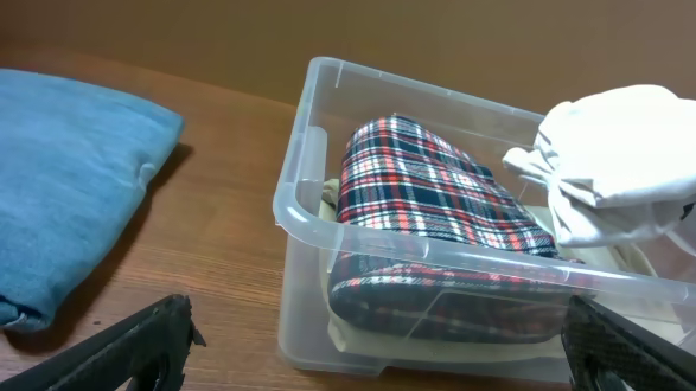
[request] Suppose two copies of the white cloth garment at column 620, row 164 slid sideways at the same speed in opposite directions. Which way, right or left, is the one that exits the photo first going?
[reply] right
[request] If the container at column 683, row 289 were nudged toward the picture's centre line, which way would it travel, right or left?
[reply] left
